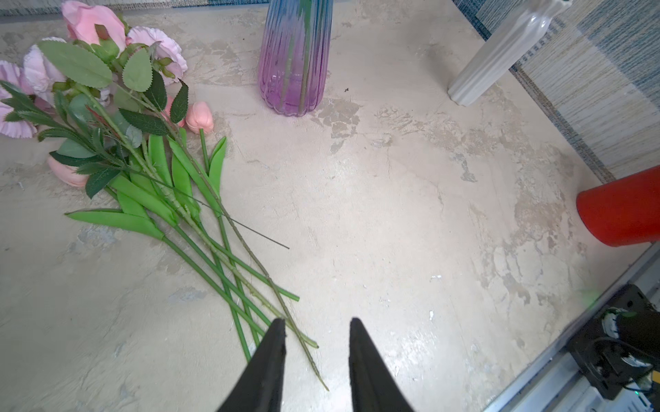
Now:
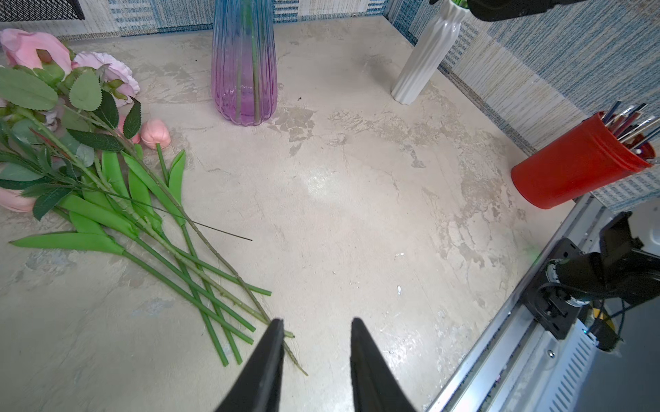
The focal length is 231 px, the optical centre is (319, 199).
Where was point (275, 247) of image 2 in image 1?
[307, 251]
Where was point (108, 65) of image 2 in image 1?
[160, 42]
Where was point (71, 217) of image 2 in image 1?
[118, 196]
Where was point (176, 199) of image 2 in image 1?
[214, 190]
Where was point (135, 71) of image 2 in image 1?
[184, 47]
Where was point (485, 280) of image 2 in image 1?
[528, 318]
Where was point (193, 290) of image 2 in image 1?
[224, 285]
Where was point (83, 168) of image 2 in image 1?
[131, 150]
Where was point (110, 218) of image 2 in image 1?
[153, 203]
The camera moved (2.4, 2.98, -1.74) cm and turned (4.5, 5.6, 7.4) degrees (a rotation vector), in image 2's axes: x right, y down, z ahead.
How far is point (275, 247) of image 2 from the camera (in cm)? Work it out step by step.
Same point in image 1: (307, 251)
Lens distortion: small
With the camera's turn undone = (307, 251) rotated by (-4.5, -5.6, -7.4) degrees = (292, 274)
Parallax in y = 274 − 247 = 27 px
Pixels from centre = 274 − 199 = 75 px
Depth = (focal length × move down − pixels from centre × move ahead) ÷ parallax = (231 × 2.98 − 75 × (-1.74)) ÷ 27 = (688.38 − (-130.5)) ÷ 27 = 818.88 ÷ 27 = 30.3 cm
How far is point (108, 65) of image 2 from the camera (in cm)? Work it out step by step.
Same point in image 1: (160, 42)
Lens distortion: small, but non-square pixels can throw off triangulation
Depth by eye ≈ 31.2 cm
